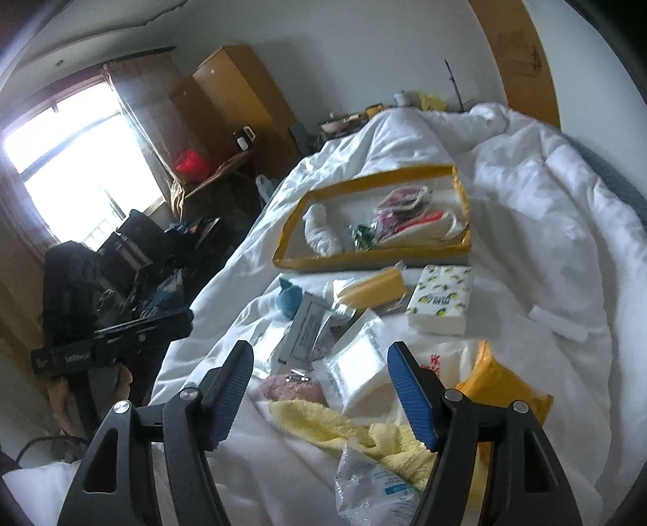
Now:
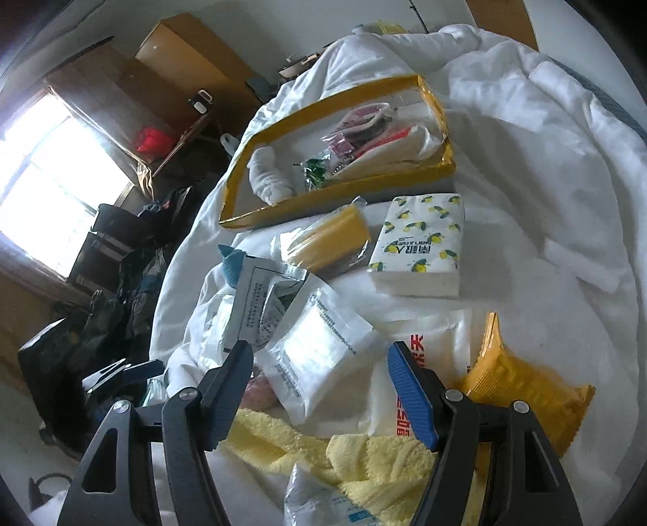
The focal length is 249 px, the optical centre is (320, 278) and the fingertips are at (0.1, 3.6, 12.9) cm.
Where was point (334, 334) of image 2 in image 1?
[377, 354]
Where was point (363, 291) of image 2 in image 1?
[399, 329]
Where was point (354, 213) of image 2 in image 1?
[396, 273]
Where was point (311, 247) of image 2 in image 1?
[360, 294]
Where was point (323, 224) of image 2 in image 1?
[371, 278]
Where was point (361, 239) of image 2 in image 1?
[400, 292]
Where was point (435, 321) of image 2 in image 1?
[448, 345]
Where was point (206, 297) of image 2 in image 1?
[246, 320]
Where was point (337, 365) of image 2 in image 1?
[375, 376]
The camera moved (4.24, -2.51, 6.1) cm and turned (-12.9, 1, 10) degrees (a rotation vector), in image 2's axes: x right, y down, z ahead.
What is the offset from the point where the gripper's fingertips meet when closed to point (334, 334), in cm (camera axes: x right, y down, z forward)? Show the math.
In image 1: (377, 354)
Lens distortion: small
Corrected for the turn = (377, 354) rotated by (12.9, -1, -10) degrees = (377, 286)
Disparity in y = 286 - 334 = -48 px
Pixels from centre = 286 - 278 = 8 px
Depth = (focal length · move down - pixels from centre · move ahead) / disparity = (249 · (-2.51) - 8 · 6.1) / (-48) = (-624.99 - 48.8) / (-48) = -673.79 / (-48) = 14.0 cm
Right of the camera = (x - centre x) · depth / focal length = (334 - 320) · 14.0 / 249 = 0.8 cm
Down from the camera = (y - centre y) · depth / focal length = (334 - 278) · 14.0 / 249 = 3.1 cm
From the fingertips = (right, down, depth) - fingertips = (0.8, 3.1, 14.0) - (0.1, 3.6, 12.9) = (0.7, -0.5, 1.1) cm
Is that point where the fingertips would close? maybe
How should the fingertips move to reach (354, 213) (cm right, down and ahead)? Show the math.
In image 1: (396, 273)
Lens distortion: too large to triangulate
Depth ≈ 17.4 cm
Right of the camera ≈ 2.5 cm
Down from the camera ≈ -4.7 cm
From the fingertips = (right, down, depth) - fingertips = (2.5, -4.7, 17.4) - (0.1, 3.6, 12.9) = (2.4, -8.3, 4.5) cm
Is that point where the fingertips would close? no
